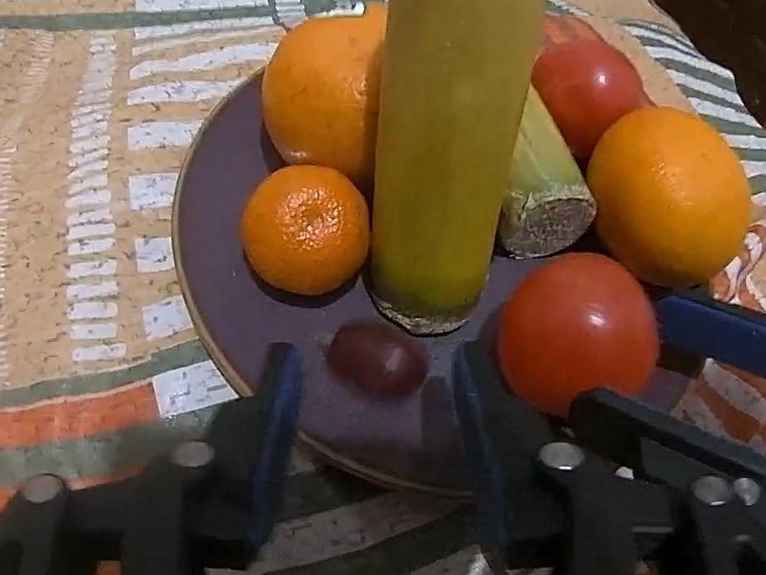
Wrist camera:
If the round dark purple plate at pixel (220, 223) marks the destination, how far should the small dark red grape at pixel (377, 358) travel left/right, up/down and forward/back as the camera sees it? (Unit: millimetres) 48 to the left, 35 up and 20 forward
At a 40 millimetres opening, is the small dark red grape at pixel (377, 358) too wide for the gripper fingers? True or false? False.
